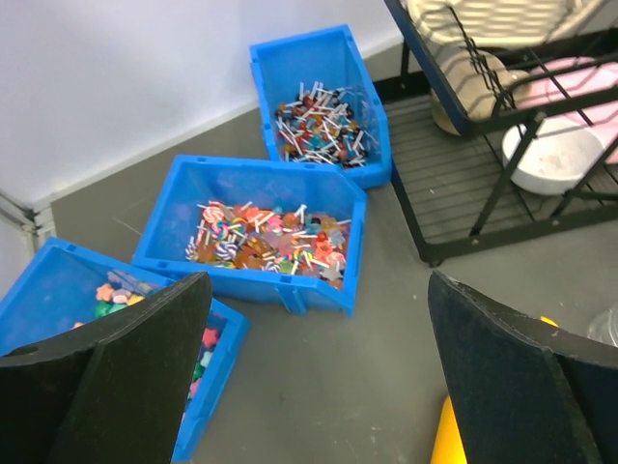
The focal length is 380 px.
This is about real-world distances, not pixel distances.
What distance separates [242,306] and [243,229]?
0.335ft

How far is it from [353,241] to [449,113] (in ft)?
0.643

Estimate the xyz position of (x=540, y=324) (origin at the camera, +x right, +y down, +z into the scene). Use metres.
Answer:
(0.056, 0.023, 0.092)

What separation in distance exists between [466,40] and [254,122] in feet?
1.260

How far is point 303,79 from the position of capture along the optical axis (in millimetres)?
615

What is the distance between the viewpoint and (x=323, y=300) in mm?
425

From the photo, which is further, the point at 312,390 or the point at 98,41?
the point at 98,41

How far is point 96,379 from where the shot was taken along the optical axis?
0.077 m

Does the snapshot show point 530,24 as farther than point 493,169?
No

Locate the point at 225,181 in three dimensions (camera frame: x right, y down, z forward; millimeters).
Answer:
(-114, -66, 488)

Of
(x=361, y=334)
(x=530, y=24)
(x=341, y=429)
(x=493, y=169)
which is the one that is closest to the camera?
(x=530, y=24)

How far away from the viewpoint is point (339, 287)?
1.483ft

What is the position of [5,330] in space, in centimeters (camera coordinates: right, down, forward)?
(-33.2, 10.5, 40.2)

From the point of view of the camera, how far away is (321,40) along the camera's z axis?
564mm

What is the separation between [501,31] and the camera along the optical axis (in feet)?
1.159

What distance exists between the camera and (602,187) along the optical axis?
507 mm

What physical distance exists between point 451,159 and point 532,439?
1.730 ft

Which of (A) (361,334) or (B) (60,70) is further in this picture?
(B) (60,70)

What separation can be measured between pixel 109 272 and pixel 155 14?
350mm

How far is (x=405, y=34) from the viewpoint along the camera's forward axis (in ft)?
1.114

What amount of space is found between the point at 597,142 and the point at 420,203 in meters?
0.226

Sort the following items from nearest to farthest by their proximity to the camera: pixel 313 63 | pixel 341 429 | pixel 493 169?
1. pixel 341 429
2. pixel 493 169
3. pixel 313 63

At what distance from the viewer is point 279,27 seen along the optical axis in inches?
23.87
